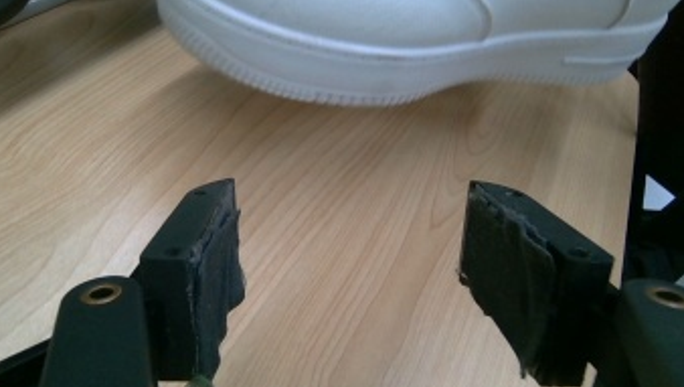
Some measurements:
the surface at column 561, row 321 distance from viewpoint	3.0 inches
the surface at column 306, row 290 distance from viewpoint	7.9 inches
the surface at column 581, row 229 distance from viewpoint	12.2 inches
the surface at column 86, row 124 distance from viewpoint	7.8 inches
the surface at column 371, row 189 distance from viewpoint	9.8 inches
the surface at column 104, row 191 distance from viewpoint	7.3 inches
